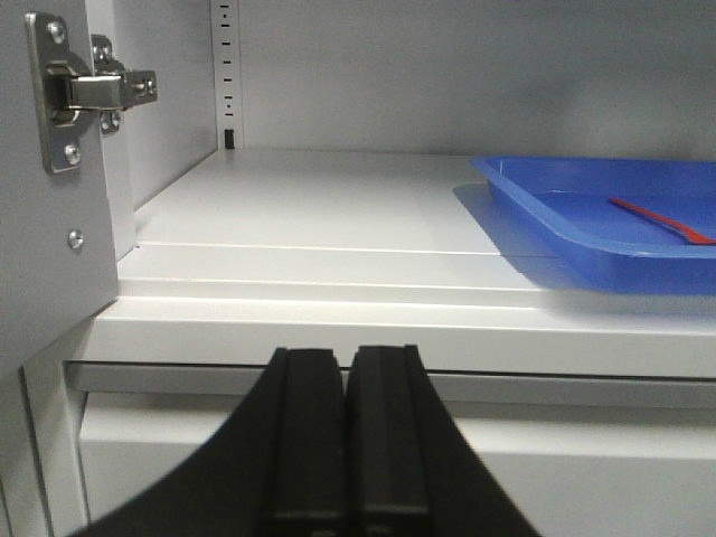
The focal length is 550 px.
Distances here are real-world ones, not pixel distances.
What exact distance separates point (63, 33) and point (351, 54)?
462 mm

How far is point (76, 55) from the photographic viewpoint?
0.758 ft

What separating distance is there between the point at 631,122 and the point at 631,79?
5.0 cm

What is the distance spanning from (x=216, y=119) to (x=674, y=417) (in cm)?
55.1

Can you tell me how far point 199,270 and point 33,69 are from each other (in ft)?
0.424

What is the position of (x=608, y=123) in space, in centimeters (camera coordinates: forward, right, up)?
(66.9, 31.5, 14.7)

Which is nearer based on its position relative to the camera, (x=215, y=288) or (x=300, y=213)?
(x=215, y=288)

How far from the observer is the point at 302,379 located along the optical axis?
108mm

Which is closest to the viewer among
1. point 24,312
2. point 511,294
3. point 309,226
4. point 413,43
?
point 24,312

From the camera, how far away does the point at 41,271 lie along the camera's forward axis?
0.723ft

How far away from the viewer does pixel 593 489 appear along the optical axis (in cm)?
28.9

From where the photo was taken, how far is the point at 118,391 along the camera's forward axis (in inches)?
10.89

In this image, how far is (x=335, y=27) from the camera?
2.089 ft

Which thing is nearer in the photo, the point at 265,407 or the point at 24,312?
the point at 265,407

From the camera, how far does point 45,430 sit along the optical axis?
0.924 feet

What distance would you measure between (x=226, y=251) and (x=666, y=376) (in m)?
0.245

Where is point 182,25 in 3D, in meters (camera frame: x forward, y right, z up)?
(0.508, -0.151, 0.203)

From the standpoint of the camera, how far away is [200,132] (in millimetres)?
590

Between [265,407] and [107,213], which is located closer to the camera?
[265,407]

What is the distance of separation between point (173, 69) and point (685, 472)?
1.544 ft

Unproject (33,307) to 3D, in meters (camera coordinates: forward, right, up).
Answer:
(0.216, -0.123, -0.024)

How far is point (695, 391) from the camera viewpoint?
0.274 meters

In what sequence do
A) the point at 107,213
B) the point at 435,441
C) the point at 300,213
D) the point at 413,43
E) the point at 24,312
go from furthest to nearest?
the point at 413,43 > the point at 300,213 > the point at 107,213 > the point at 24,312 > the point at 435,441
